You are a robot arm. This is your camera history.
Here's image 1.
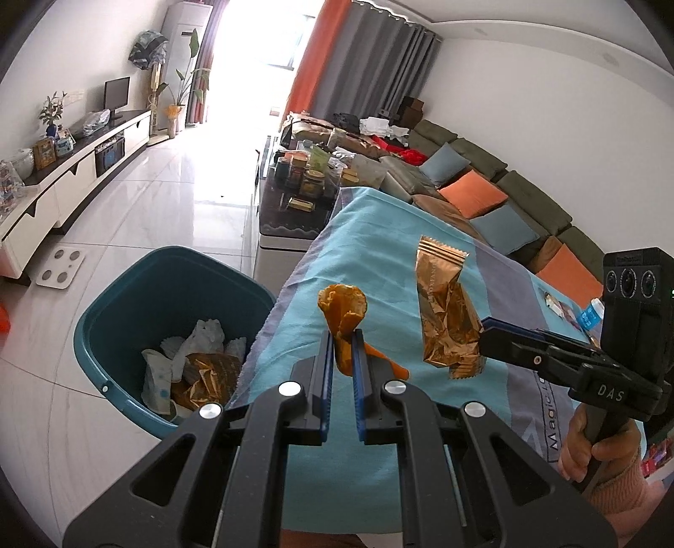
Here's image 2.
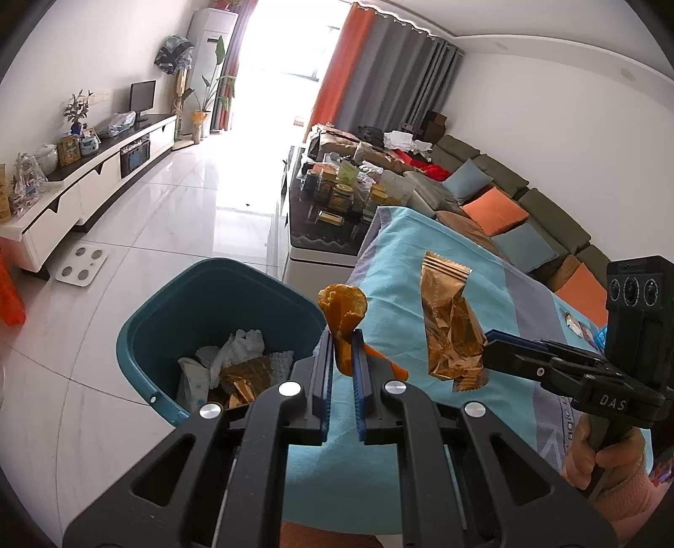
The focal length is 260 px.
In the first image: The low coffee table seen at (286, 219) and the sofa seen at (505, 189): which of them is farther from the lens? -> The sofa is the farther one.
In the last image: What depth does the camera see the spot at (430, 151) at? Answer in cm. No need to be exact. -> About 260 centimetres from the camera.
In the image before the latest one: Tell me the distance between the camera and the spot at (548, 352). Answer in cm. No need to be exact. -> Around 12 centimetres.
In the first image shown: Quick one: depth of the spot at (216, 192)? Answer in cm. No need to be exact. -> Approximately 156 centimetres.
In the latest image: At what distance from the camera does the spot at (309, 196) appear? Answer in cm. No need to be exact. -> That's 113 centimetres.
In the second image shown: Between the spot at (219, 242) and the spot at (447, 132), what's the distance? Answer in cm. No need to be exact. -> My estimate is 300 centimetres.
